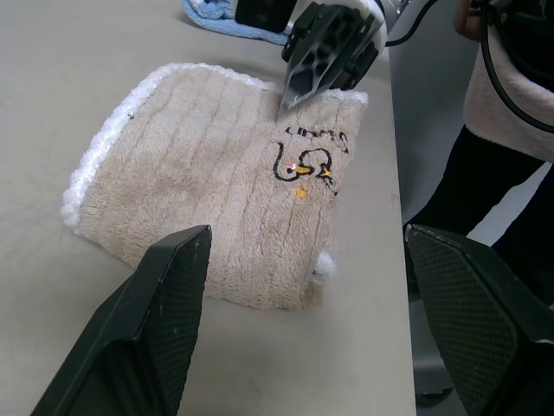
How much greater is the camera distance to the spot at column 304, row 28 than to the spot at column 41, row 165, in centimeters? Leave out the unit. 3.3
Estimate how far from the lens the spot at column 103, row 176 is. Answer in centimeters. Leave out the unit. 17.1
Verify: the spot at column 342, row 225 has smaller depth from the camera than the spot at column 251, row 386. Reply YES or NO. NO.
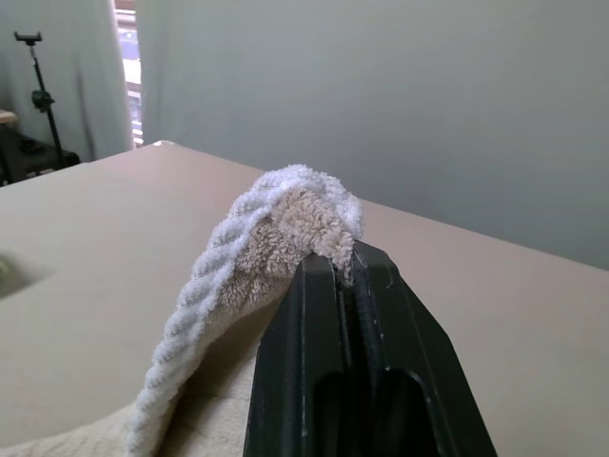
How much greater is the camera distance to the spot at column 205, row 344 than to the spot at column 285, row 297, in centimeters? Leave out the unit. 2.1
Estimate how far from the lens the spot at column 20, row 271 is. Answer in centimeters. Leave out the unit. 44.1
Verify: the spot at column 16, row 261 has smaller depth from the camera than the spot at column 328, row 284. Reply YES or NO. NO.
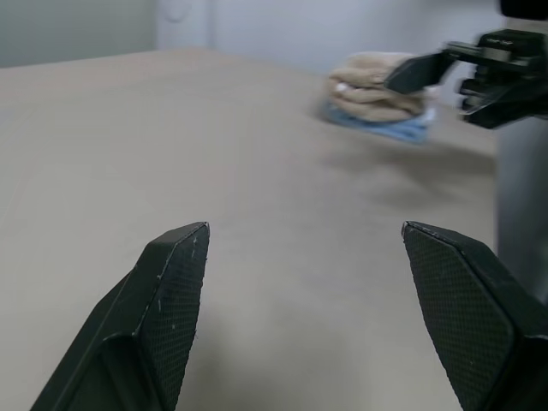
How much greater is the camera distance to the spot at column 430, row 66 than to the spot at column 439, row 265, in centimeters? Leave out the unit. 21.2
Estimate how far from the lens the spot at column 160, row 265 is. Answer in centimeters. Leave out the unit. 7.1
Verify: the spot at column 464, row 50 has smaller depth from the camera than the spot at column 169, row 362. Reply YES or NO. NO.
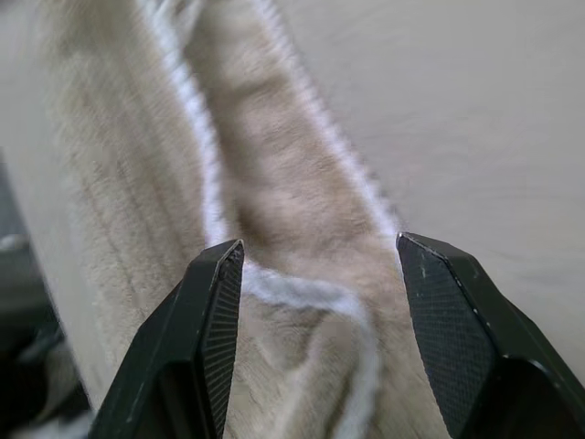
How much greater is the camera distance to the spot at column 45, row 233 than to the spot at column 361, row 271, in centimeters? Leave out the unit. 3.8
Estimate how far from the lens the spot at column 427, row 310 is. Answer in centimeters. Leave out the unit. 8.3
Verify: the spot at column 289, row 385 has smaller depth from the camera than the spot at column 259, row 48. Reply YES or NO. YES.
